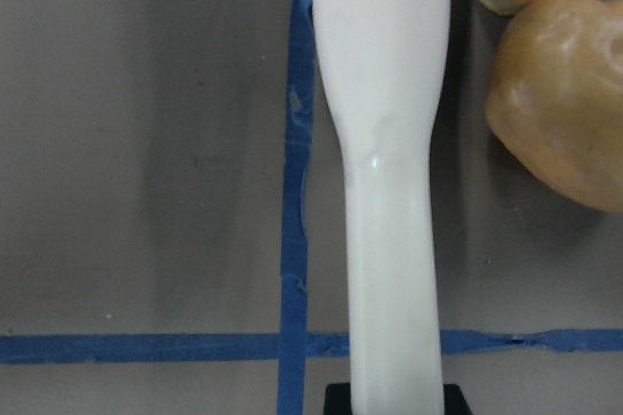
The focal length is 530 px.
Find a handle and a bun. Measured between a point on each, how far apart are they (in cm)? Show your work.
Handle: at (383, 241), depth: about 14.3 cm
Bun: at (600, 104), depth: about 16.7 cm
Offset across the image: about 8.2 cm
Depth offset = 16.7 - 14.3 = 2.4 cm
Distance = sqrt(offset across the image^2 + depth offset^2) = sqrt(8.2^2 + 2.4^2) = 8.5 cm
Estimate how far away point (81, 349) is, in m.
0.187
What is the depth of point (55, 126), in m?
0.183
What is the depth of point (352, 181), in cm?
14.9
